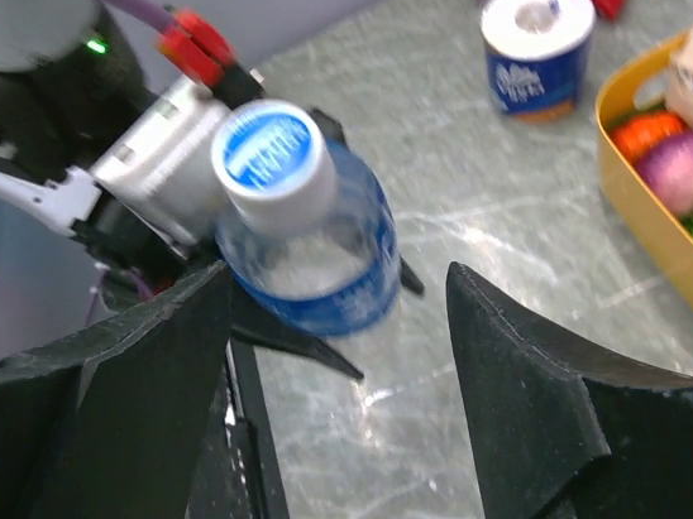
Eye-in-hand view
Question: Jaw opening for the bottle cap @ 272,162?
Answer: 2.8 cm

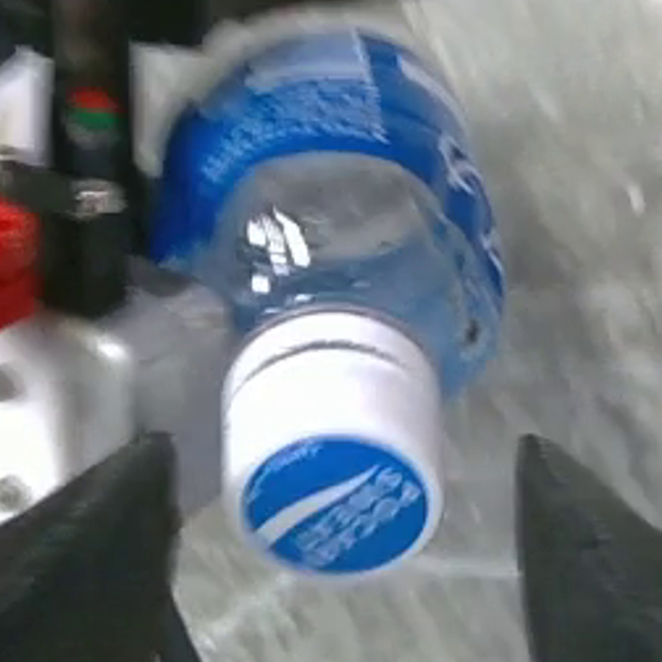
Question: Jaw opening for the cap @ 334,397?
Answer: 2.9 cm

